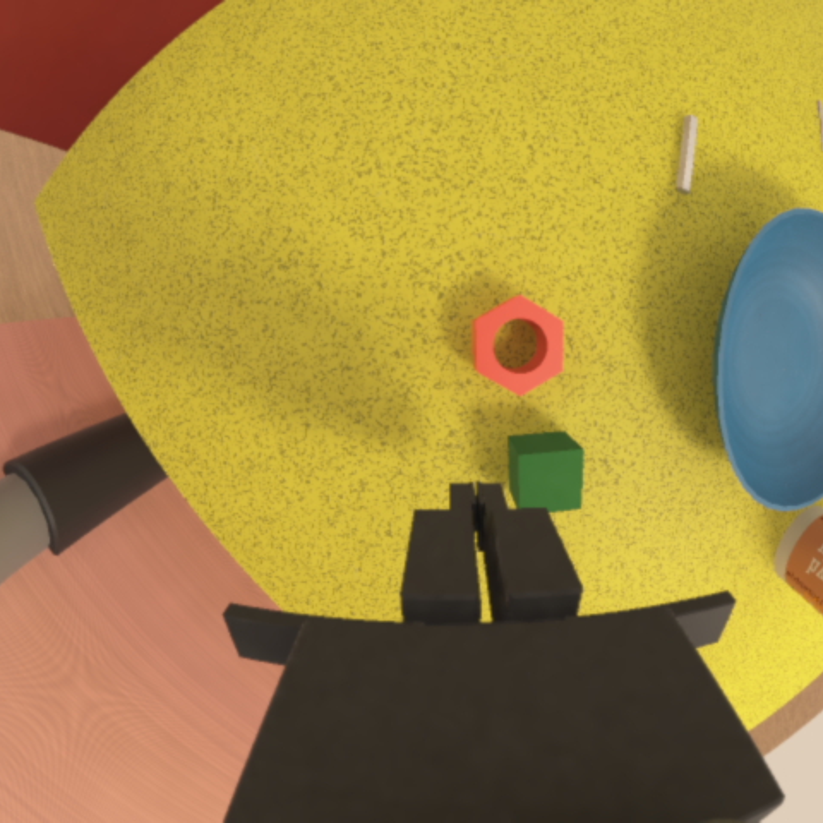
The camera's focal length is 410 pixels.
> Follow the gripper's pointing line: does it get within 30 mm of the nut at (542,355)?
no
> Follow the gripper's pointing line: does it get within 47 mm of the cube at (546,470)?
yes
> Determine whether the driver bit at (686,155) is positioned to the right of the gripper in the frame.
yes
> How big is the sideways gap from the hand to the bowl at (799,359), and which way in millimetres?
216 mm right
> Which direction and how far sideways to align the fingertips with the point at (690,407) in millimetres?
125 mm right
> tool tip to the point at (738,184), distance please
Give it in millimetres.
237 mm
> To center the point at (770,414) on the gripper's axis, what sideways and vertical motion is required in millimetres?
192 mm right, 27 mm up
